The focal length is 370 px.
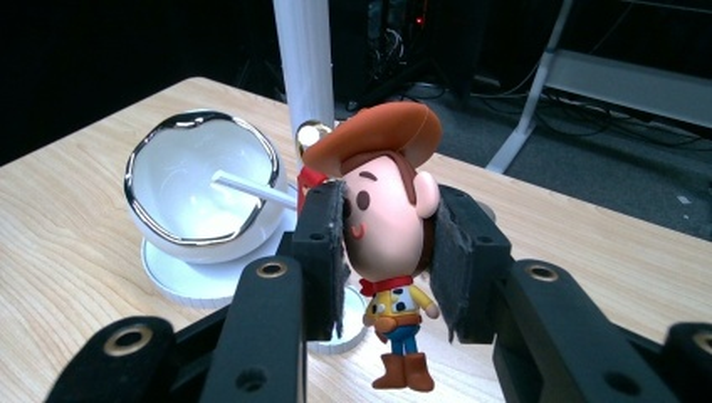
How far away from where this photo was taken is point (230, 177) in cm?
18.8

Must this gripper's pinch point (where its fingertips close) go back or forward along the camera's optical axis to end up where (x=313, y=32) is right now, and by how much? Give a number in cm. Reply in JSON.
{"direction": "forward", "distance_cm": 2.3}

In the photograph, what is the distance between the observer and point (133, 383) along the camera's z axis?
0.161 ft

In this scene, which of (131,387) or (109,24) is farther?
(109,24)

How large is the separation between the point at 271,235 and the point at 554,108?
72.24 inches

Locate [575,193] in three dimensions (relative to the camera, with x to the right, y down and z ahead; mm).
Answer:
(806, -27, 1332)

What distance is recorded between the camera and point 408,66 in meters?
1.820

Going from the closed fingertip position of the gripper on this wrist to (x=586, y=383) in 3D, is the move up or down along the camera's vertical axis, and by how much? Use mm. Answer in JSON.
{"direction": "down", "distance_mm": 17}

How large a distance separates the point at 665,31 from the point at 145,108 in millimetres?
1691

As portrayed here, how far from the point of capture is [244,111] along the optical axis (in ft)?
1.837

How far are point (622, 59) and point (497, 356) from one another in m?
1.633

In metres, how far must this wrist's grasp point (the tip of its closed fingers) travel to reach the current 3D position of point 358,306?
0.201

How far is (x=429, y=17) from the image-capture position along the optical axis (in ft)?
5.761

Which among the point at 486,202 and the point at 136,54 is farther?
the point at 136,54

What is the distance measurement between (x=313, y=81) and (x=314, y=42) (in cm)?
1.5

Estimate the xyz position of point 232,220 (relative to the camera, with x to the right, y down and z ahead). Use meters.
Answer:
(-0.122, 0.020, 0.364)

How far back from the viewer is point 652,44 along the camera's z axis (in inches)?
52.99

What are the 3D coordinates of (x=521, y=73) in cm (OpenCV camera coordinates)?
(82.3, -63.6, 180.2)

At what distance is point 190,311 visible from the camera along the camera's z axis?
0.314 m

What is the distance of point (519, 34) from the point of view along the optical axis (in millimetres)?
1730

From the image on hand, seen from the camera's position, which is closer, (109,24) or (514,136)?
(109,24)

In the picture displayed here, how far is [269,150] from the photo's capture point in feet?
1.036

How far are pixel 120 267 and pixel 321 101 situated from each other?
12.07 inches

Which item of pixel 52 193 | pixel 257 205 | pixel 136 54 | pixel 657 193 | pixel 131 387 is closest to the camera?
pixel 131 387

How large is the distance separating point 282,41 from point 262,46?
1.524 m

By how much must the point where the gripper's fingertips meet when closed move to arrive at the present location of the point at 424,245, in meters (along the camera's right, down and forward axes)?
(0.009, 0.005, -0.017)

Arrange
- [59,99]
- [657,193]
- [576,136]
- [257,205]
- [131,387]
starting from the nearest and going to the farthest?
[131,387]
[257,205]
[59,99]
[657,193]
[576,136]
